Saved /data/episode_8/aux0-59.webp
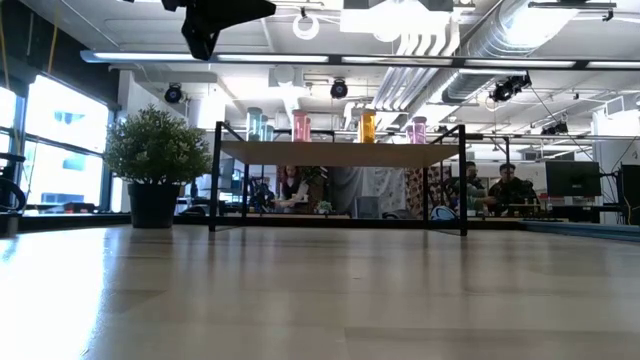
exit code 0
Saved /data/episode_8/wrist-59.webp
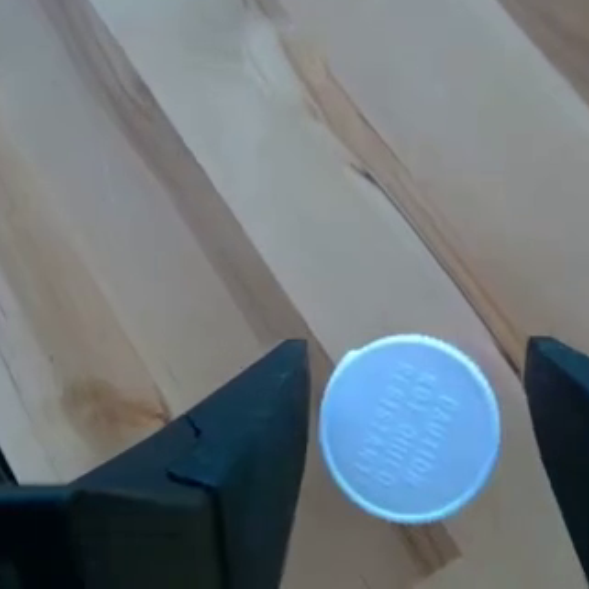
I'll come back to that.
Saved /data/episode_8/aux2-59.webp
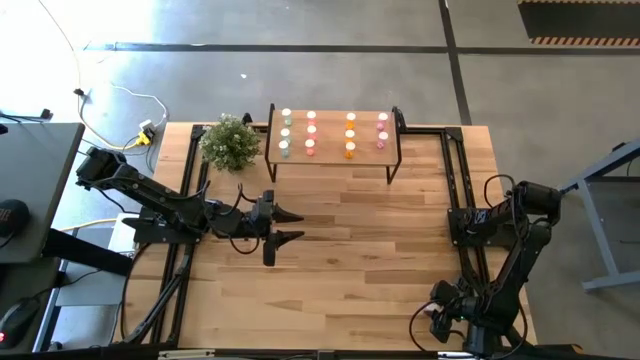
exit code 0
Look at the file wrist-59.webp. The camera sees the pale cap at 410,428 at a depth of 9 centimetres.
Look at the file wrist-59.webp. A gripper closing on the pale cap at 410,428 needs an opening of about 3 centimetres.
